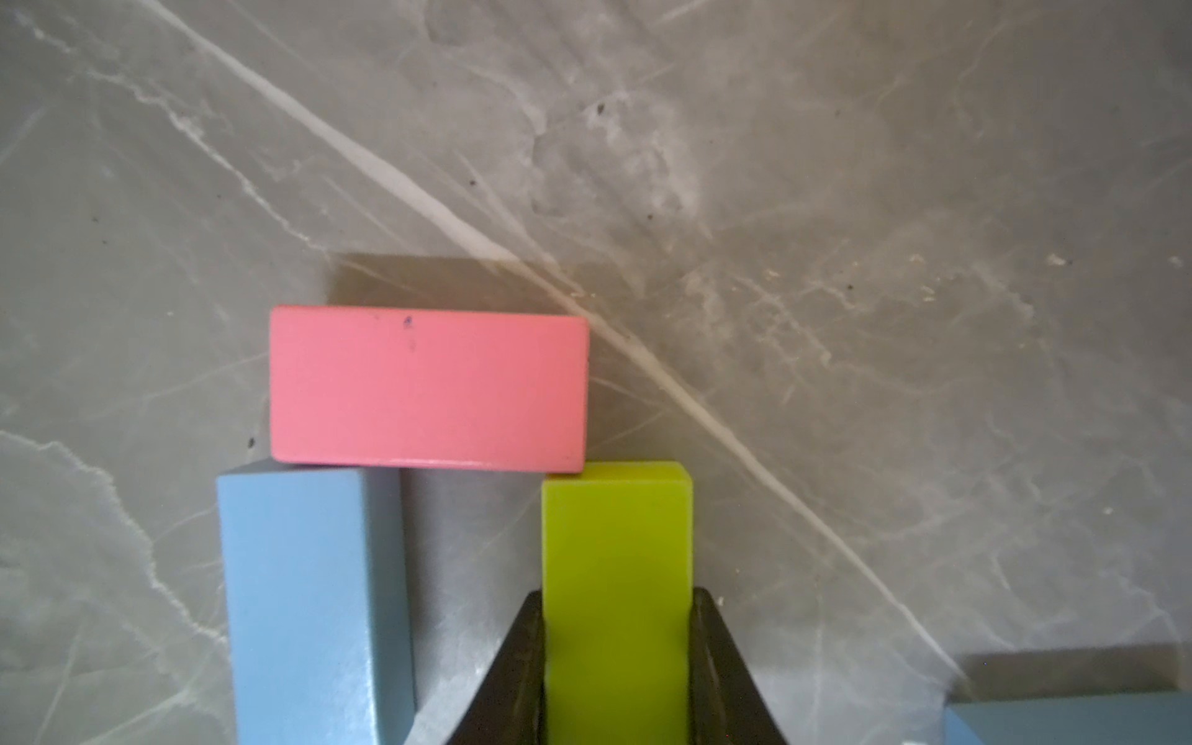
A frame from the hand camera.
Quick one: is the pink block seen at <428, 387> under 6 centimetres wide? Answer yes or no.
yes
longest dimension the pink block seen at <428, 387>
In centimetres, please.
6.0 centimetres
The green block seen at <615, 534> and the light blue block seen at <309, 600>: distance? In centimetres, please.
6.2 centimetres
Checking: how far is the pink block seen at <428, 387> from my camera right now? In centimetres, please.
8.0 centimetres
